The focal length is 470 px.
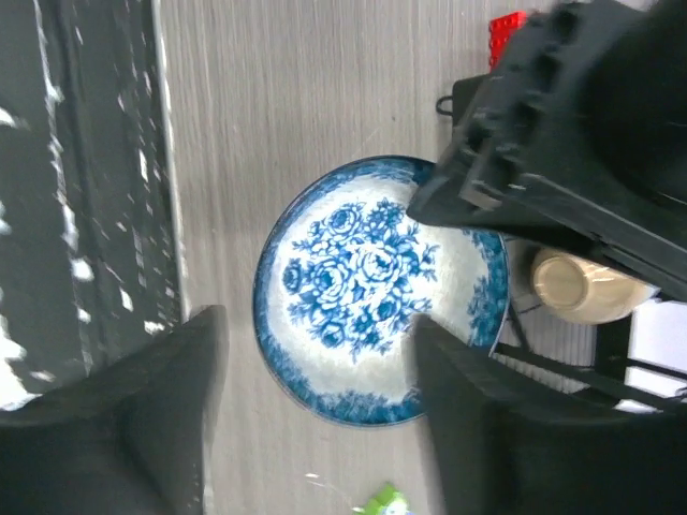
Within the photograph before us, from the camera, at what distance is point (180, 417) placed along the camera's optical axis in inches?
4.19

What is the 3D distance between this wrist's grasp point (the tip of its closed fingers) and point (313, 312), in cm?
8.1

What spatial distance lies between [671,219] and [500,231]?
71 millimetres

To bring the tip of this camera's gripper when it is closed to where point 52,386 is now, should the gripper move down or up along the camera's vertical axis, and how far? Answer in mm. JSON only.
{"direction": "down", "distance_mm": 61}

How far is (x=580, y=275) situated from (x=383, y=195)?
1.134 ft

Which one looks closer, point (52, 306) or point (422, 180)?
point (422, 180)

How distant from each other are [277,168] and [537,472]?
1.050 feet

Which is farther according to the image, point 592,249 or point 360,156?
point 360,156

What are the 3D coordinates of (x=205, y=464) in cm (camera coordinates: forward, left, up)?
(35.6, 10.8, -16.2)

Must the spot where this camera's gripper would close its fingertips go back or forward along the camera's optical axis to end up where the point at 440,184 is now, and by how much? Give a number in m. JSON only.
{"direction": "forward", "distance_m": 0.038}

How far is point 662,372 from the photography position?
640 millimetres

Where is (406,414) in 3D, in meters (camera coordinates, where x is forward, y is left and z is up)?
(0.217, -0.029, -0.074)

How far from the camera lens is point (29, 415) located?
2.48 inches

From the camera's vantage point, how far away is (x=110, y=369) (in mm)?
91

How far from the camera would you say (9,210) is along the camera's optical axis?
0.841ft

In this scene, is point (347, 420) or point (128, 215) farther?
point (128, 215)

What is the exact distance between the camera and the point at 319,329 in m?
0.230

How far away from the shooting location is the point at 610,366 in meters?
0.631

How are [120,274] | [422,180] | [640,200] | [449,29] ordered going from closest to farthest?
1. [640,200]
2. [422,180]
3. [120,274]
4. [449,29]

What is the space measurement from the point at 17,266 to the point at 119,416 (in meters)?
0.245

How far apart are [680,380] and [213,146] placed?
0.682 m

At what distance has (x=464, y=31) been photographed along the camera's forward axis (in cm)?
45.8

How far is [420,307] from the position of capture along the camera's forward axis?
0.800 feet

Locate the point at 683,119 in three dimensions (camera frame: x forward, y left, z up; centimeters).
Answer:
(10.6, -7.5, 3.1)

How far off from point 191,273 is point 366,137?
0.189 m

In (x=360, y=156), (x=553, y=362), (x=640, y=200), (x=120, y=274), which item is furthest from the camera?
(x=553, y=362)

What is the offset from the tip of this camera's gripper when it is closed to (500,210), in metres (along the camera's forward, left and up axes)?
(0.037, -0.071, 0.038)
